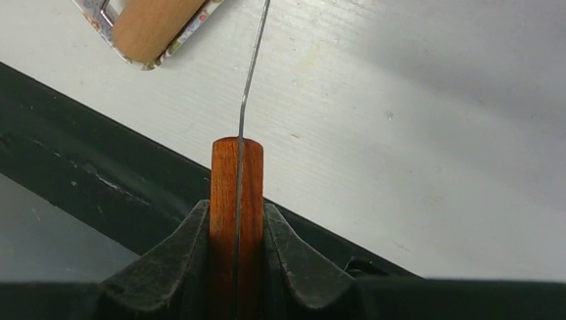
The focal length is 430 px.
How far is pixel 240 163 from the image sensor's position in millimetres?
119

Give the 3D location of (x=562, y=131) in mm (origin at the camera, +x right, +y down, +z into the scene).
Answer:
(127, -13, 204)

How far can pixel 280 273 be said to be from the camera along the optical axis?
3.28 inches

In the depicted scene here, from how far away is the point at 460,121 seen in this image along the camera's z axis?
0.218 metres

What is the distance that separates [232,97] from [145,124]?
0.261ft

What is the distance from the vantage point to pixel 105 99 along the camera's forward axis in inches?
11.91

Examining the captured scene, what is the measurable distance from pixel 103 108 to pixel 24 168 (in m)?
0.148

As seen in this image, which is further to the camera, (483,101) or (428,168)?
(428,168)

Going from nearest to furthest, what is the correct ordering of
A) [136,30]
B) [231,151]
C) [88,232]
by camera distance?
[231,151] < [136,30] < [88,232]

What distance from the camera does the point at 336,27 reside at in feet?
0.710

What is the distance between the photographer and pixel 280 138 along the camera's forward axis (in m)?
0.263

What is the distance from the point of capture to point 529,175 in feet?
0.721

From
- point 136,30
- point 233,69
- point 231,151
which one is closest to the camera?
point 231,151

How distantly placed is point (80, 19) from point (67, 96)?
2.80 inches

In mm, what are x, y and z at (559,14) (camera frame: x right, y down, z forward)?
(112, -59, 181)

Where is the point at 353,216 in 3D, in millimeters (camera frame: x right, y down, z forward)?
(44, 36, 273)

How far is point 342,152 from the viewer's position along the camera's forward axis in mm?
252

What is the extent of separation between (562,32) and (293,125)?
13.4cm

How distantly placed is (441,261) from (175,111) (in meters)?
0.193

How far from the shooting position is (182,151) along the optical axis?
30.0cm

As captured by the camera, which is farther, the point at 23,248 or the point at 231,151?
the point at 23,248

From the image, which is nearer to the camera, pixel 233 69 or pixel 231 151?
pixel 231 151

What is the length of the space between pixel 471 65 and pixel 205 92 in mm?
150
